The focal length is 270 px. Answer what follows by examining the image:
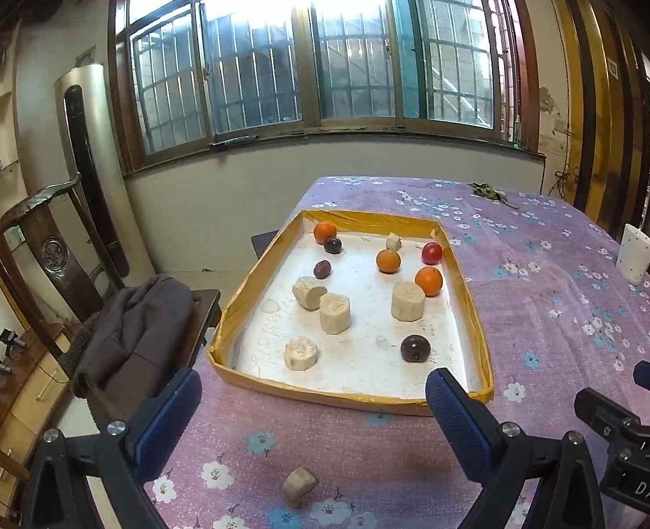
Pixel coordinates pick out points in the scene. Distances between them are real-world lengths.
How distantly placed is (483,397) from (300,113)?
1.600 meters

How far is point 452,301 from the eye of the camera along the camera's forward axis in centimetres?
29.4

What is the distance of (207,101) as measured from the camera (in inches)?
52.41

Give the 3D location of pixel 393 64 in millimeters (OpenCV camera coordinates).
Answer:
(380, -1095, 1149)

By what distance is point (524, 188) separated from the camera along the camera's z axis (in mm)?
1262

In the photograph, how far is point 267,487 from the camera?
13.7 cm

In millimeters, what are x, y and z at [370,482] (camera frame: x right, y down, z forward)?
(33, 147, 141)

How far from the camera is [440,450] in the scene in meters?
0.154

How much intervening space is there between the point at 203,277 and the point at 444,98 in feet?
6.534

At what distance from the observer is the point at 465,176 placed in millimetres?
1310

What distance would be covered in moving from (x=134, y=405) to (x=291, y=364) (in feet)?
1.484

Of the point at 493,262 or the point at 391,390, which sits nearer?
the point at 391,390

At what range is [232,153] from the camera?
4.615ft

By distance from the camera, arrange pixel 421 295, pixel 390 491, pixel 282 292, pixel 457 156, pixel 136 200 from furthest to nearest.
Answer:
pixel 136 200, pixel 457 156, pixel 282 292, pixel 421 295, pixel 390 491

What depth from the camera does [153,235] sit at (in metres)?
1.730

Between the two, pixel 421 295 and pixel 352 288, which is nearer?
pixel 421 295

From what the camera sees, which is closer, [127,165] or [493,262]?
[493,262]

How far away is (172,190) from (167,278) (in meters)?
1.033

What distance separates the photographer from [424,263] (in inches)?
14.73

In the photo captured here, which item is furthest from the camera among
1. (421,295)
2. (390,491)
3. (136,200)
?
(136,200)

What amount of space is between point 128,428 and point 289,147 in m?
1.490

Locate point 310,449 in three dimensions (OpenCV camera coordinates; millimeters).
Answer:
(-9, 135, 166)

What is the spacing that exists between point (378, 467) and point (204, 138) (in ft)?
5.928
